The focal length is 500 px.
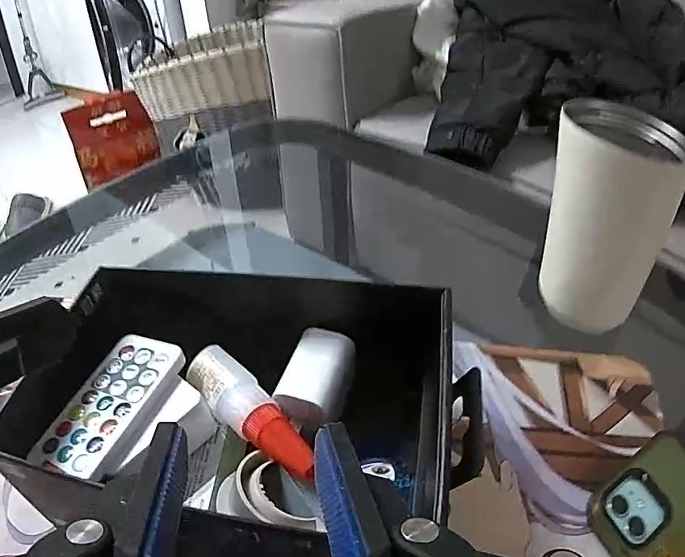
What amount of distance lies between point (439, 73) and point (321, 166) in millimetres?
463

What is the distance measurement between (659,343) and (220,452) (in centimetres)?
29.1

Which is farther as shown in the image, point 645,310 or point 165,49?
point 165,49

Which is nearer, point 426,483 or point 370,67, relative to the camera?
point 426,483

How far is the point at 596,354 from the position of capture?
0.921ft

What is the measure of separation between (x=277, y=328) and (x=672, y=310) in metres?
0.297

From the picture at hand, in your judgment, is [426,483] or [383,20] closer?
[426,483]

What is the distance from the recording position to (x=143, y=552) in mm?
66

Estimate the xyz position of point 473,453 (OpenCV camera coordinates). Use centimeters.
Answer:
(4.9, 6.1, 16.7)

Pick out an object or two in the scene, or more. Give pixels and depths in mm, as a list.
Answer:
- black box [268,303]: 233 mm
- red-capped bottle [240,404]: 200 mm

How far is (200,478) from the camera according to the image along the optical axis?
0.195 m

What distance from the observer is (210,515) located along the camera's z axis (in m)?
0.133

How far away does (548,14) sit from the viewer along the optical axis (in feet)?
2.444

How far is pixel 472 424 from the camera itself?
0.177 metres

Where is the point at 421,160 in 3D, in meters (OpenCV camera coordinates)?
(0.083, -0.120, 0.496)

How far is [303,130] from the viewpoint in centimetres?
58.6

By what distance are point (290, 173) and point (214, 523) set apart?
1.357 feet

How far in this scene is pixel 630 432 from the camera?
0.235 meters
